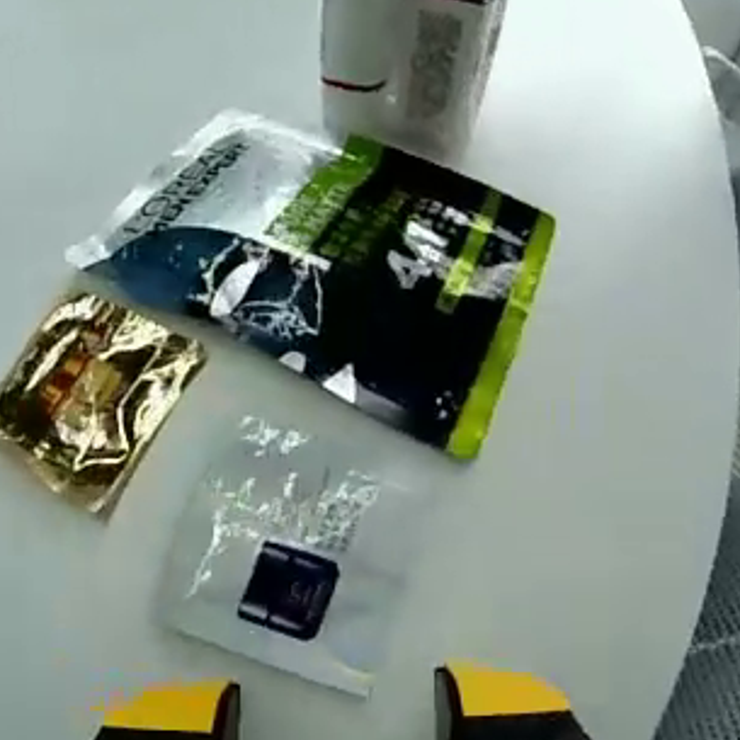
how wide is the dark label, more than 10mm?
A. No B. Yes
B.
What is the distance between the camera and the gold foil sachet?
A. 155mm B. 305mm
A.
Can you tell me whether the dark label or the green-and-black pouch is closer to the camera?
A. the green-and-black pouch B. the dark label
B.
